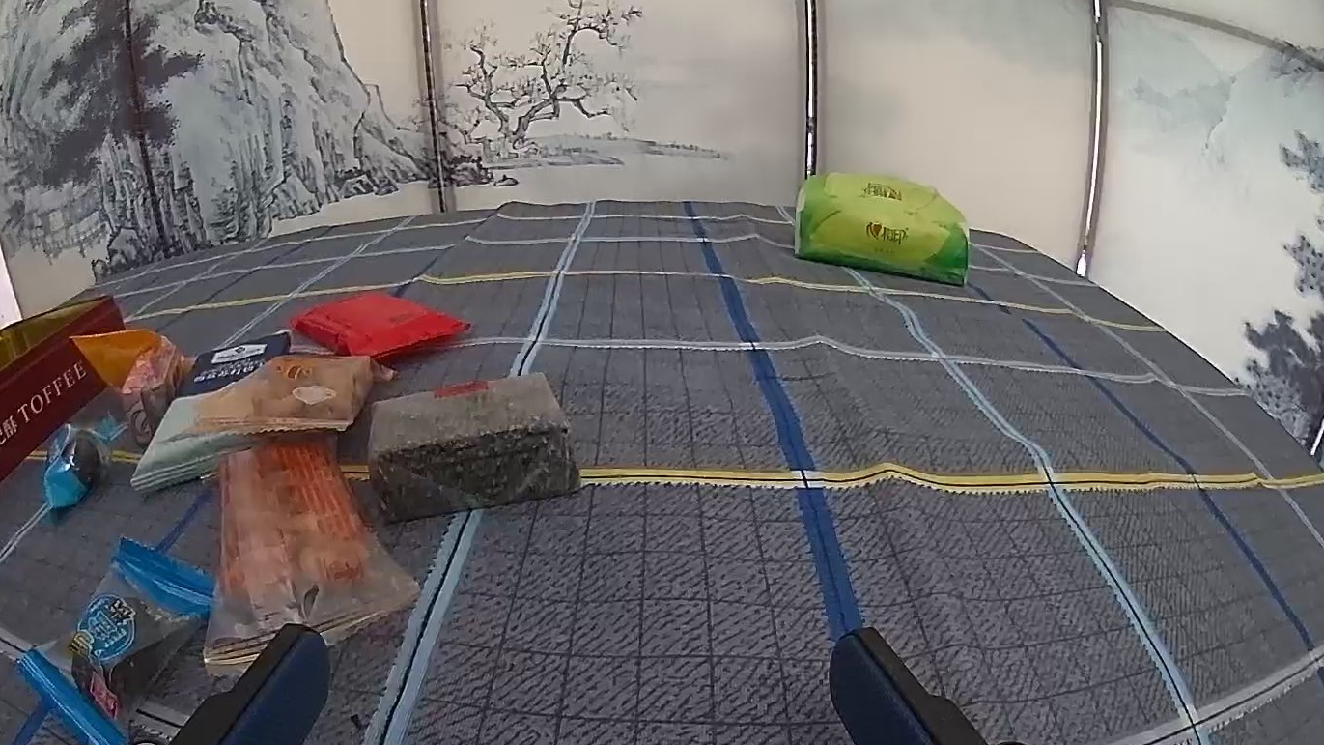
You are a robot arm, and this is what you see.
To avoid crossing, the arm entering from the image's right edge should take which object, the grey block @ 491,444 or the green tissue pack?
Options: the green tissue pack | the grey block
the green tissue pack

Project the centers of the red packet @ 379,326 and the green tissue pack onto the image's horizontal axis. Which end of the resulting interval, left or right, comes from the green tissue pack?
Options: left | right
right

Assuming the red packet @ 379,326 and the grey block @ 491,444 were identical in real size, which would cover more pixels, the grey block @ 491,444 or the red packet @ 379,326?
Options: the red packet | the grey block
the grey block

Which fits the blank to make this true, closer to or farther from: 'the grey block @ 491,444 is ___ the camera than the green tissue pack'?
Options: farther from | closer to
closer to

